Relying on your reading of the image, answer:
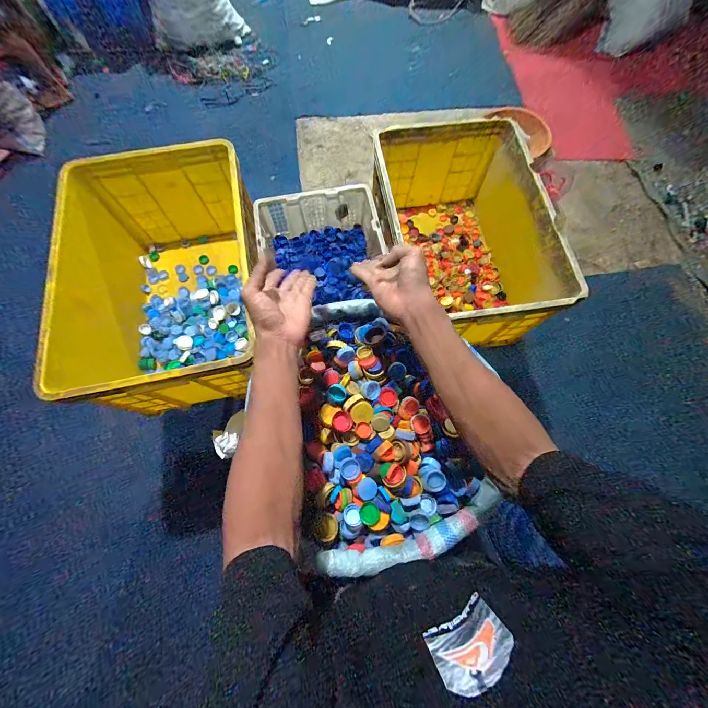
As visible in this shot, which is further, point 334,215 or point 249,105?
point 249,105

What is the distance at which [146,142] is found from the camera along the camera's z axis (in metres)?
2.060

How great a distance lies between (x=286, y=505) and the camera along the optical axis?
0.319m

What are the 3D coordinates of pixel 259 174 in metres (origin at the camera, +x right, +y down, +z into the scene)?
(-0.570, -1.079, 1.845)

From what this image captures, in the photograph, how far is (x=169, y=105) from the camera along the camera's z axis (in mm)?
1961

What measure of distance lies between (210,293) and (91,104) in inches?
82.40

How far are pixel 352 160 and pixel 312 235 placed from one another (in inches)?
41.03

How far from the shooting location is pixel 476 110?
1.840 m

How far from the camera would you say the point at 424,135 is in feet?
3.012

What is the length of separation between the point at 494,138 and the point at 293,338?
98.0cm

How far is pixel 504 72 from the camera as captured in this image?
1.996 m

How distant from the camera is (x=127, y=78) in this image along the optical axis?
1.946 metres

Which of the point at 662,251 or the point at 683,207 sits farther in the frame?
the point at 683,207

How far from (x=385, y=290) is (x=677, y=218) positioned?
2.356 m

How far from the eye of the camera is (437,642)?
0.848ft

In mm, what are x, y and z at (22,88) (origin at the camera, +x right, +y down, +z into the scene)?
(-1880, -1504, 1738)

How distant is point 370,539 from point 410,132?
1061 millimetres

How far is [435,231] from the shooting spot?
1.108m

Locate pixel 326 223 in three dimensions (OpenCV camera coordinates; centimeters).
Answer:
(-9.0, -42.8, 100.8)

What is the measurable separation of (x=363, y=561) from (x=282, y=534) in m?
0.205

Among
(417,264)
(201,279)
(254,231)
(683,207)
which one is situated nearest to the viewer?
(417,264)

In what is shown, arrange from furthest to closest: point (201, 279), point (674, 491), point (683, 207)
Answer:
point (683, 207) → point (201, 279) → point (674, 491)

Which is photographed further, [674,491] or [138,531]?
[138,531]
